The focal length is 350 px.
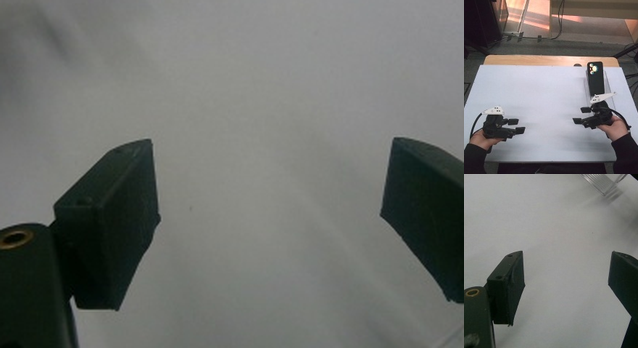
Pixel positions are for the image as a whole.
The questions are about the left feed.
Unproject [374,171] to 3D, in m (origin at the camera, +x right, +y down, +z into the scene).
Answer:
(0.073, -0.001, 0.175)

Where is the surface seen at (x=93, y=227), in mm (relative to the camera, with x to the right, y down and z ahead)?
(-28, 11, 72)

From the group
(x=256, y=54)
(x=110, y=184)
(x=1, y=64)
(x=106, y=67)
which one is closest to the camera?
(x=110, y=184)

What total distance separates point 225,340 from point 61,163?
165 millimetres

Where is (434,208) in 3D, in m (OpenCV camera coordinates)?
(0.049, 0.008, 0.082)

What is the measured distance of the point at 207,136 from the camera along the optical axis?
0.216 m

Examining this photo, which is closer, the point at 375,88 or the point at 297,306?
the point at 297,306

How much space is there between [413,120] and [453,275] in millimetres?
123

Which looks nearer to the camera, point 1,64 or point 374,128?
point 374,128

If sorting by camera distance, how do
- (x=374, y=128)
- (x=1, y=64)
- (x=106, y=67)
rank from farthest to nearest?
(x=1, y=64)
(x=106, y=67)
(x=374, y=128)

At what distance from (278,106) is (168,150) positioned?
0.243 ft

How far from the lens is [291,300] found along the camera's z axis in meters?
0.163

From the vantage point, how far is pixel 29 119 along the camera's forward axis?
0.276m

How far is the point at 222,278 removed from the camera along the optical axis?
0.178 m

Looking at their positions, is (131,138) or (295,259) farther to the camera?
(131,138)

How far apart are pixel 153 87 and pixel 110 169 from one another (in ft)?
0.576

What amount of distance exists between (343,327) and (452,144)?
0.343ft

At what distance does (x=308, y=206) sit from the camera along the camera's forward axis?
179 mm

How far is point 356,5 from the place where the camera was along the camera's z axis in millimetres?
224

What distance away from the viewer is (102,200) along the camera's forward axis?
0.073 meters

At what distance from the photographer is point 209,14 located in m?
0.261

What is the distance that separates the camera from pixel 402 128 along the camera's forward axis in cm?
18.0

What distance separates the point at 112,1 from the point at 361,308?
1.020ft
